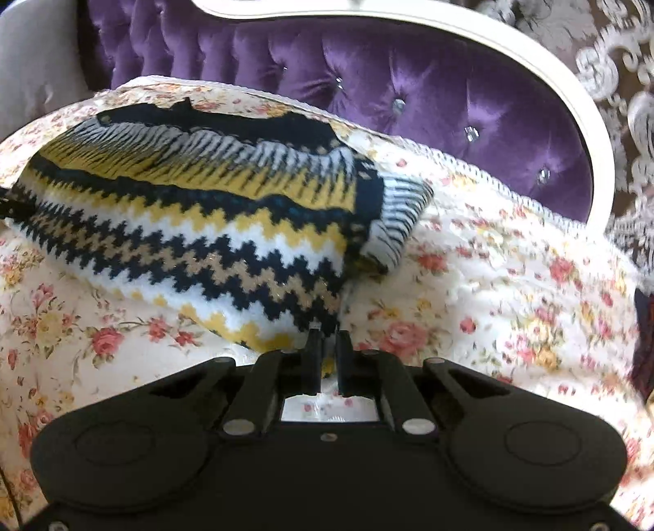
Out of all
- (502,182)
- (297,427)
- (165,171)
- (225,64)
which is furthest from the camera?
(225,64)

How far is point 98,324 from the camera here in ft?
0.496

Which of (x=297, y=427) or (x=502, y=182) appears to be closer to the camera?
(x=297, y=427)

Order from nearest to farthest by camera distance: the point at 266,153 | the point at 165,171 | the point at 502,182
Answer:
1. the point at 165,171
2. the point at 266,153
3. the point at 502,182

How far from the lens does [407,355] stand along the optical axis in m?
0.168

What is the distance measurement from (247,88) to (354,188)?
31.5cm

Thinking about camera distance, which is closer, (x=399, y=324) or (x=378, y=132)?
(x=399, y=324)

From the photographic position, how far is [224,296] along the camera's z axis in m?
0.158

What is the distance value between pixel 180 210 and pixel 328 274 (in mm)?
112

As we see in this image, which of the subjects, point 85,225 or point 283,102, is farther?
point 283,102

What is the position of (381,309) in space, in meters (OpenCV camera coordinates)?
(0.031, 0.025, 0.188)

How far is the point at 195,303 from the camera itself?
153 millimetres

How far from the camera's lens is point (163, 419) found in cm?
5.3

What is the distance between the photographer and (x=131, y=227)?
18.0cm

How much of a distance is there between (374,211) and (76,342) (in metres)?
0.222

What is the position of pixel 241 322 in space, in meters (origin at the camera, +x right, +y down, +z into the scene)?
(-0.046, 0.028, 0.153)

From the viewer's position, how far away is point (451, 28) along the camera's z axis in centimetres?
26.4

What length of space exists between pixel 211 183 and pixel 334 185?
0.092 meters

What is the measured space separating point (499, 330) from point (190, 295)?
199 mm

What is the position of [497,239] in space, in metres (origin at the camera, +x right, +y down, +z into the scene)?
(0.159, -0.028, 0.261)

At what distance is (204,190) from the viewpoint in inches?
8.01

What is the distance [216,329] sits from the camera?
15.4 cm
